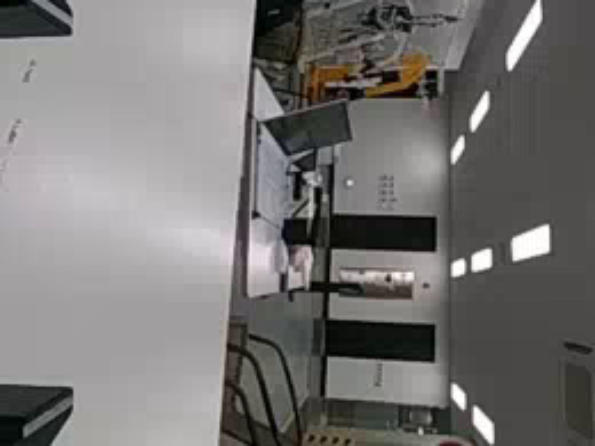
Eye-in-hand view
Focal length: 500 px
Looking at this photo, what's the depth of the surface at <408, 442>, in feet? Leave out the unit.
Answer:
25.1
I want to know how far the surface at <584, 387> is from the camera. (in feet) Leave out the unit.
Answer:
12.5
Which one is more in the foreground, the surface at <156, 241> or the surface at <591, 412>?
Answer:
surface at <156, 241>
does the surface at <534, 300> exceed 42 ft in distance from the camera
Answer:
No.
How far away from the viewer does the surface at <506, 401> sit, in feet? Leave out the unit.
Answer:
19.7
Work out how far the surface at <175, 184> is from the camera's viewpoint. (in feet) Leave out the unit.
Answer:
1.6
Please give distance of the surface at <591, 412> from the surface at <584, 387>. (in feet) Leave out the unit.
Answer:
0.6
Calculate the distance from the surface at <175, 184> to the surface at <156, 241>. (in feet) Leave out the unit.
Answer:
0.2
